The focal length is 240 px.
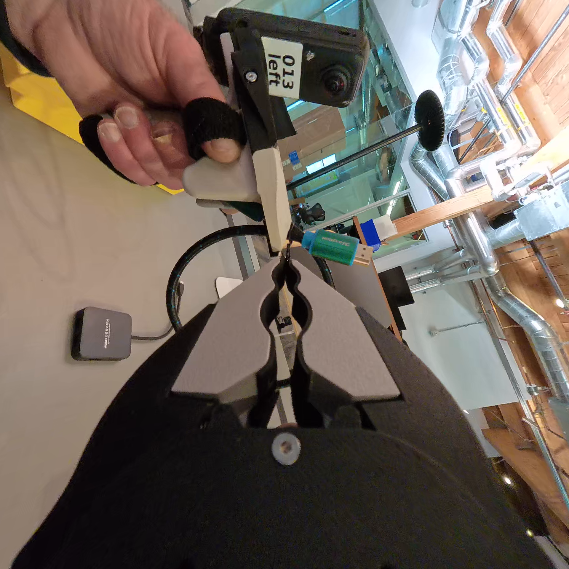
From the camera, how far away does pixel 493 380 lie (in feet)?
13.131

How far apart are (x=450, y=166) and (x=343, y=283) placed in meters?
3.641

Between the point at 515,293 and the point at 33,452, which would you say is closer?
the point at 33,452

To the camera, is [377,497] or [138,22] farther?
[138,22]

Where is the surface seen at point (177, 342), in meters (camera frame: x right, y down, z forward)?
(-0.035, 0.019, 0.078)

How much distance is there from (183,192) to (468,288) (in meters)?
5.012

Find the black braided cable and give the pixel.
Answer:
(180, 265)

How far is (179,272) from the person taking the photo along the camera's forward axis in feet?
0.578

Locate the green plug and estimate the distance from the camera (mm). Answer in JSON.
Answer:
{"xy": [334, 248], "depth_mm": 143}

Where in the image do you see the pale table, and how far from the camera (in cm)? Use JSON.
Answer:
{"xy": [77, 231], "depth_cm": 31.1}

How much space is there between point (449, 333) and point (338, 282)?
461.3cm

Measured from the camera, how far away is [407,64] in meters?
2.926

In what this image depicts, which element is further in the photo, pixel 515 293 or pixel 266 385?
pixel 515 293

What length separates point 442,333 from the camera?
4263mm

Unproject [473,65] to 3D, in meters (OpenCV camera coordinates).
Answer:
(2.000, -2.314, 2.528)

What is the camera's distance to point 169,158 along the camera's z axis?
0.504 feet

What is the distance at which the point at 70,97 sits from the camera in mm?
150

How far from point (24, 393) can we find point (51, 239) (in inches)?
6.62

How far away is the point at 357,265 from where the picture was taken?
73.9 centimetres

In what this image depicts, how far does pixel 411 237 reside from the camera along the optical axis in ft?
14.117

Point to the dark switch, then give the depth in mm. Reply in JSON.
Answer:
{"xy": [101, 334], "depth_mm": 285}
